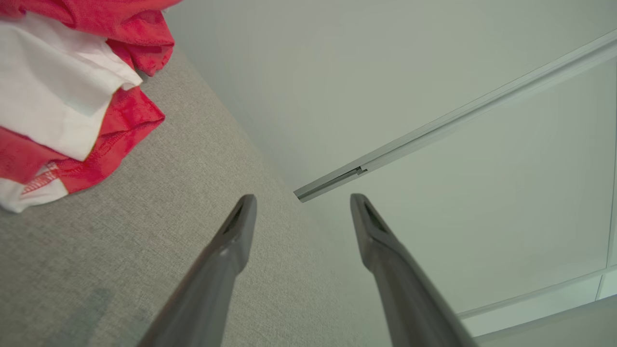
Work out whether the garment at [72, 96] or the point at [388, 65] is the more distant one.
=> The point at [388, 65] is further.
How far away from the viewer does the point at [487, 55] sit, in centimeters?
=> Depth: 54.1 cm.
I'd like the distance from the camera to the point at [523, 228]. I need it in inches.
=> It's about 30.9 in away.
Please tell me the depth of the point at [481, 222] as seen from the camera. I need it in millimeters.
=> That's 799 mm.
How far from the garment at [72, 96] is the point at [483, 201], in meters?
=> About 0.959 m, straight-line.
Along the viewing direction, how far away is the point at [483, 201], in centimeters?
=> Its depth is about 75.5 cm.
